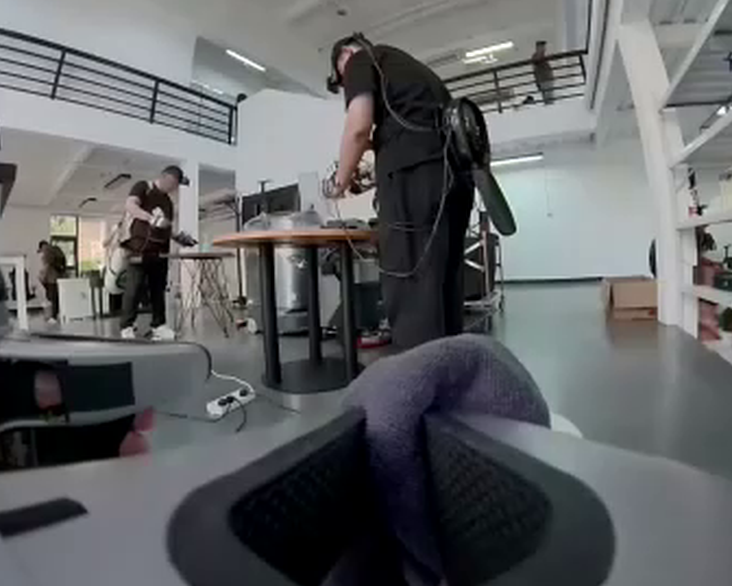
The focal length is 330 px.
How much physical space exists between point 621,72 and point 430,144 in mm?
3017

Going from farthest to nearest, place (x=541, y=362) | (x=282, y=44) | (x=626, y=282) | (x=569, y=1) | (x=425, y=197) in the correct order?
1. (x=282, y=44)
2. (x=569, y=1)
3. (x=626, y=282)
4. (x=541, y=362)
5. (x=425, y=197)

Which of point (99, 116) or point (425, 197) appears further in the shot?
point (99, 116)

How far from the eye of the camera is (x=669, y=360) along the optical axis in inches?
50.15

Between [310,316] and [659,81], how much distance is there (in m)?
2.96

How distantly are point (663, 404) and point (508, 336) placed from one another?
129.4 cm

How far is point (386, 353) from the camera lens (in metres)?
2.14

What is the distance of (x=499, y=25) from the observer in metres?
5.09

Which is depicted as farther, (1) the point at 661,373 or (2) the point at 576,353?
(2) the point at 576,353

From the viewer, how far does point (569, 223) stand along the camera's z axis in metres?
4.89

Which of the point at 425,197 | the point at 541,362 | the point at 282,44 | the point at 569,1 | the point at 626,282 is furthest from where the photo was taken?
the point at 282,44

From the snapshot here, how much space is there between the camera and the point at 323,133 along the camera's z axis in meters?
4.32

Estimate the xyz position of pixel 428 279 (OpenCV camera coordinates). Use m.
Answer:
(0.216, -0.044, 1.133)

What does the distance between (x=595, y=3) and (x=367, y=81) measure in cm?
257.2

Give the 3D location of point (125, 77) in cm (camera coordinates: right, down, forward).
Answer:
(-372.9, -310.6, 373.5)

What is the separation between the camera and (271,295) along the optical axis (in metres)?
1.64

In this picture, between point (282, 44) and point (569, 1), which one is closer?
point (569, 1)

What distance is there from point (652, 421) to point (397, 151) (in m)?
1.30

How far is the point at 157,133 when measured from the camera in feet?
14.13

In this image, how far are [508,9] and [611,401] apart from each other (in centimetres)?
710.5

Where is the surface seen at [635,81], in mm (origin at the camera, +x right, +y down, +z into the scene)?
(2006, -1522, 1679)

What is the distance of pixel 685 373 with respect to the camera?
1.10 m

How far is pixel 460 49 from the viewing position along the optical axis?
6.06 metres
